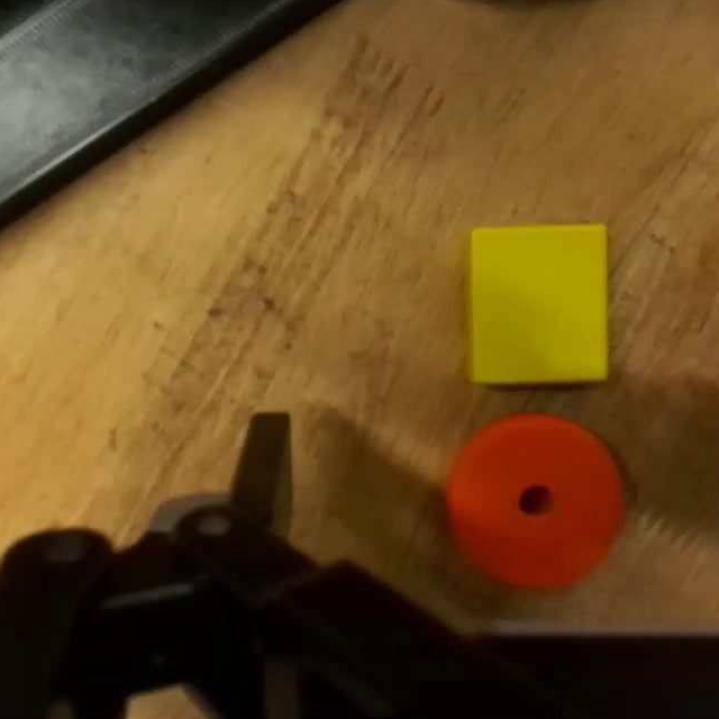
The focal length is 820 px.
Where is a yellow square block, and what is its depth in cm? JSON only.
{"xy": [539, 305], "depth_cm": 16.6}
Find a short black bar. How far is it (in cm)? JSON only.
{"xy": [85, 73], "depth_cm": 15.6}
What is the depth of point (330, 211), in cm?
17.3
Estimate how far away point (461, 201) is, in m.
0.174
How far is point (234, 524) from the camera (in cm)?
11.5
